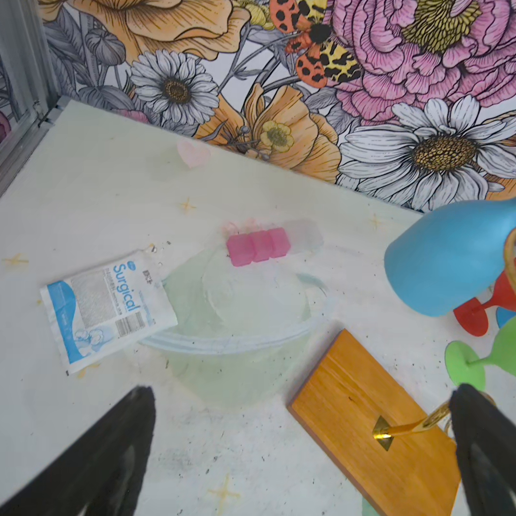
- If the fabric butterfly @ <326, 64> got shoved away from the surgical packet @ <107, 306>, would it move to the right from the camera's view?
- yes
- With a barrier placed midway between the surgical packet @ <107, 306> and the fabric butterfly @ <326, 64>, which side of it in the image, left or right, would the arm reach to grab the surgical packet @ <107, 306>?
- left
